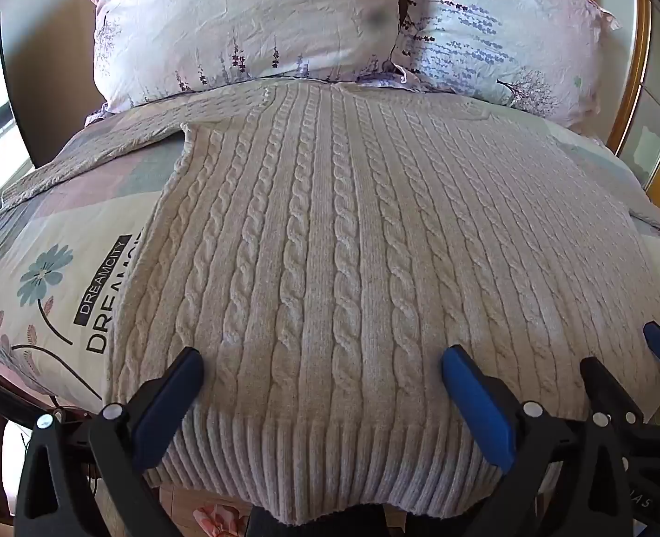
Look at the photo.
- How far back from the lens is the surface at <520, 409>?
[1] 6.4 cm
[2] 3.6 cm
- 1
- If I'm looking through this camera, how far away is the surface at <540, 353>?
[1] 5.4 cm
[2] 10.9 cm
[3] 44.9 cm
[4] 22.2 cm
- 2
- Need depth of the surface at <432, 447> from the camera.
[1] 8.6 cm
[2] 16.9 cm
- 1
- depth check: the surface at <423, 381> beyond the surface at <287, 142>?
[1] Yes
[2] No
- 2
